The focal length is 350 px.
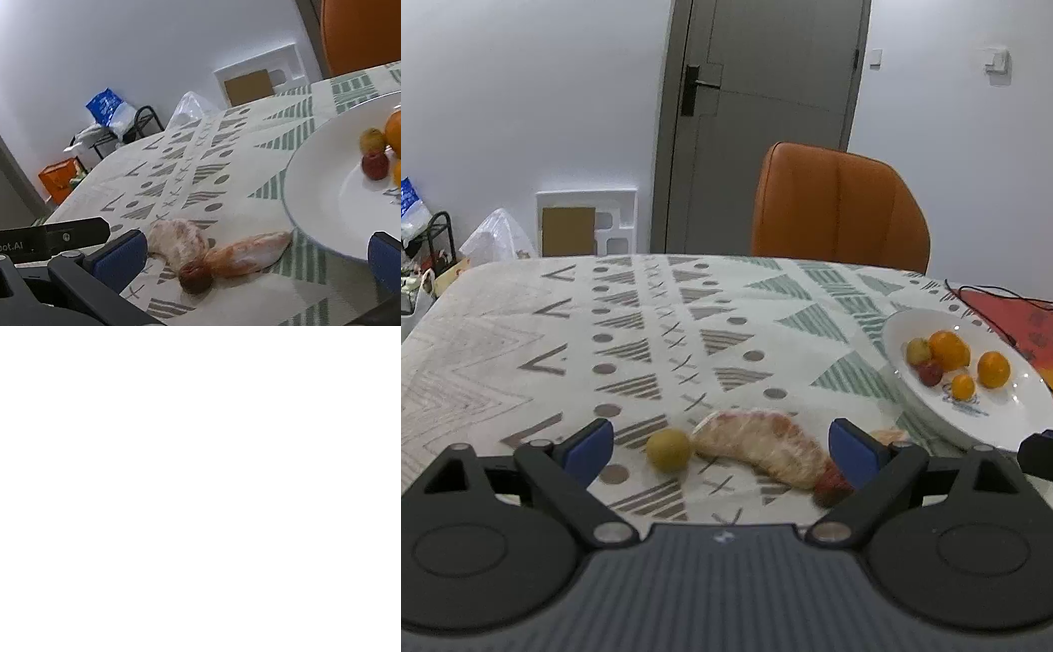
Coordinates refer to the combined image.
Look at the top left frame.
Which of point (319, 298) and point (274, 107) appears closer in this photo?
point (319, 298)

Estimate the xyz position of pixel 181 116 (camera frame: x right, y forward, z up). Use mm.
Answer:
(-97, 1774, 239)

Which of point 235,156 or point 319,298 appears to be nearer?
point 319,298

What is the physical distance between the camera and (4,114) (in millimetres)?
2543

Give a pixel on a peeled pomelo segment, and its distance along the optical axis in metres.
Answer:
(179, 243), 0.297 metres

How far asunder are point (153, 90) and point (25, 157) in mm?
1438

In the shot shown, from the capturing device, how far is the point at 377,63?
60.1 centimetres

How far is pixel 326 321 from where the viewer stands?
0.179 meters

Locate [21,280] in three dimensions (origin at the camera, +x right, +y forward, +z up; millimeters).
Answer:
(-45, 74, -29)

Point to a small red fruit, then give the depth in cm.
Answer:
(196, 278), 24.9 cm

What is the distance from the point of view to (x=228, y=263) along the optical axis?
246mm

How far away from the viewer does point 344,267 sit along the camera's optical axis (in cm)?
20.5

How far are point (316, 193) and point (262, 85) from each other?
1536 mm

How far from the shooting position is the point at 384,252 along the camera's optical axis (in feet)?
0.329

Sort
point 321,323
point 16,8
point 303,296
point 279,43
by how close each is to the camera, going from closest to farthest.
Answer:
point 321,323, point 303,296, point 279,43, point 16,8

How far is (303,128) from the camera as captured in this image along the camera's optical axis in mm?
387

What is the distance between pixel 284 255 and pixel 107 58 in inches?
77.97

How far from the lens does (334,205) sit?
248 mm

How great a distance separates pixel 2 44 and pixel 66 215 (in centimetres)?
232.9
